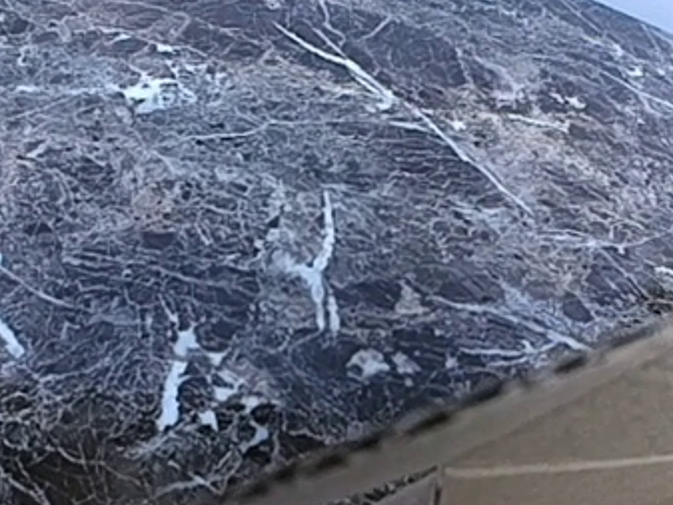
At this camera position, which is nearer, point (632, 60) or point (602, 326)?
point (602, 326)

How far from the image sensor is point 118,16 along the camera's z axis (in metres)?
0.329

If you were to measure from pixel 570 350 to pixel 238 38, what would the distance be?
225 millimetres

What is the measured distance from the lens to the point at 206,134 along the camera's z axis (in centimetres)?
29.5

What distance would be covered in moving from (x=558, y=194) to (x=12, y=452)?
28.4 centimetres

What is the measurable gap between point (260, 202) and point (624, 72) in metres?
0.327

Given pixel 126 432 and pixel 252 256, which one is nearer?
pixel 126 432

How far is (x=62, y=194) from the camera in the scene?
254 millimetres

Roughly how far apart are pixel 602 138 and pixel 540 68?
6.5 cm

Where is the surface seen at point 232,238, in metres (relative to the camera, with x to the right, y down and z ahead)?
(-0.040, -0.006, 0.266)

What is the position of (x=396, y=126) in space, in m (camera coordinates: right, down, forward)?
(0.030, -0.063, 0.339)

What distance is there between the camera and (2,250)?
231 millimetres

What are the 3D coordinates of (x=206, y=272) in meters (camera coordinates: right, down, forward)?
(-0.048, 0.007, 0.253)

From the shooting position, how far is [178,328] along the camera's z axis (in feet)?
0.769

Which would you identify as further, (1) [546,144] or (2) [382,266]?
(1) [546,144]

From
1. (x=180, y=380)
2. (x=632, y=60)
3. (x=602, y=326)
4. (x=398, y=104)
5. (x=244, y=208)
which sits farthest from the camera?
(x=632, y=60)

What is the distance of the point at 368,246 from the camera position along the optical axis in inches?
11.17

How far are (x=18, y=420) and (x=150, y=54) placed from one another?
7.55 inches

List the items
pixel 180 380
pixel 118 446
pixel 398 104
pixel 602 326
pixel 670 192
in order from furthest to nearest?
pixel 670 192, pixel 398 104, pixel 602 326, pixel 180 380, pixel 118 446

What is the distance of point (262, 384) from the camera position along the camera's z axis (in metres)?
0.231

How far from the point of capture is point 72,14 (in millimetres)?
322

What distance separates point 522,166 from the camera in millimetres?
351

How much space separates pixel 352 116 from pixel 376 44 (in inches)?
2.79
